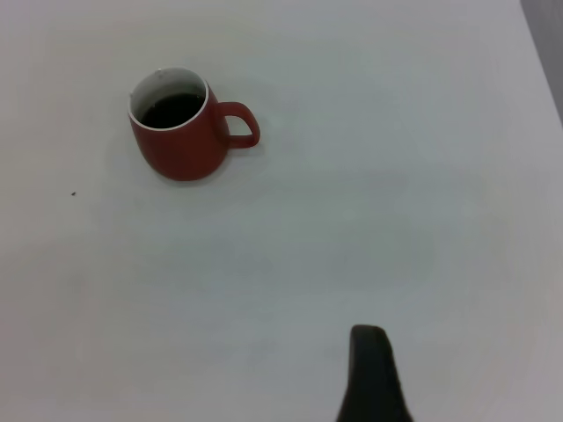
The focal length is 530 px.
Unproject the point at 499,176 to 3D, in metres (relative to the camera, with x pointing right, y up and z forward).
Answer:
(0.230, 0.041, 0.559)

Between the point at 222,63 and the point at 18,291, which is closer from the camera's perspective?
the point at 18,291

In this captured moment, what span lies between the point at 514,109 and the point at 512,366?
0.948 ft

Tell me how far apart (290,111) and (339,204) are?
0.136m

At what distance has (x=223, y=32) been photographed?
27.11 inches

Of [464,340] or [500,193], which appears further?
[500,193]

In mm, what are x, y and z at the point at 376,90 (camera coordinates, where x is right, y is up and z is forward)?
(117, 145, 626)

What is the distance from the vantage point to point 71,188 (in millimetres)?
584

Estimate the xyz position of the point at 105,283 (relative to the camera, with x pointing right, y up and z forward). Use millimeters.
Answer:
(-168, -67, 527)

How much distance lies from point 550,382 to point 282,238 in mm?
267

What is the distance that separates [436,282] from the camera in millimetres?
506

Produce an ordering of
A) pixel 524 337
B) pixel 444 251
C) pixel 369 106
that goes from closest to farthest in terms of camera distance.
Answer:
pixel 524 337 → pixel 444 251 → pixel 369 106

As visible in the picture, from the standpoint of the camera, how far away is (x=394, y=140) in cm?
59.0

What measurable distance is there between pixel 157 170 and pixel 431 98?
0.318 metres

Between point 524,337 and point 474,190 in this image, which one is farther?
point 474,190

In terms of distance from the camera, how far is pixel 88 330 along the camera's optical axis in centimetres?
50.5

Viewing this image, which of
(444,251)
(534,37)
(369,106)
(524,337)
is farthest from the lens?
(534,37)

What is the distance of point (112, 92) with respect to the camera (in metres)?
0.648

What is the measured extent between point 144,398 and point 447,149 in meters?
0.393

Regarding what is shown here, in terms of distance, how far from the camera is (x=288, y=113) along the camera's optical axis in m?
0.617

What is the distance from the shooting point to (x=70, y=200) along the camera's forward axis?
0.578 m

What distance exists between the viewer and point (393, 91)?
623 mm

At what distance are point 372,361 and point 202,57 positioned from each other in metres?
0.617
